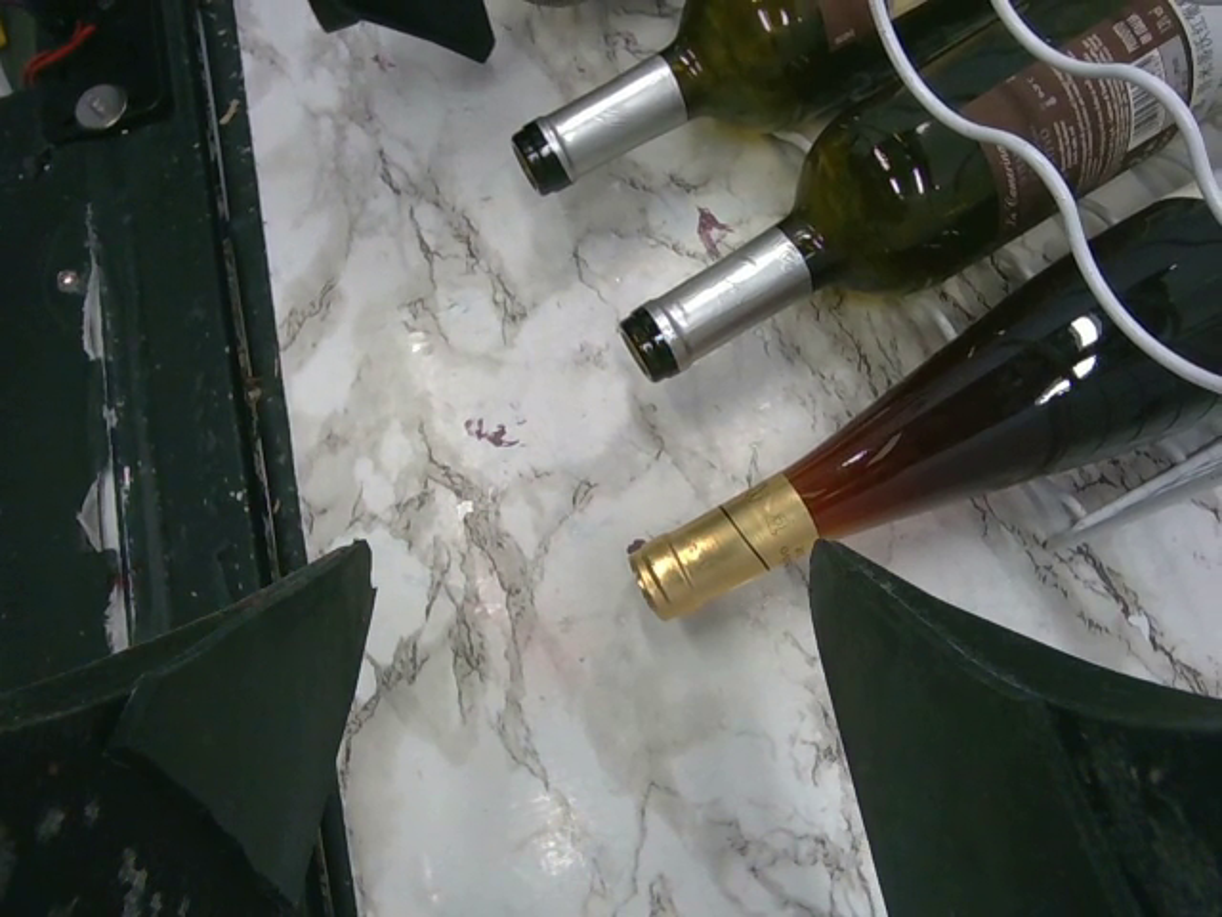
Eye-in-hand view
Please state where the olive-green wine bottle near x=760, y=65 is relative to the camera as three numbers (x, y, z) in inches, using axes x right, y down, z forward. Answer: (2.2, -6.1, 11.4)
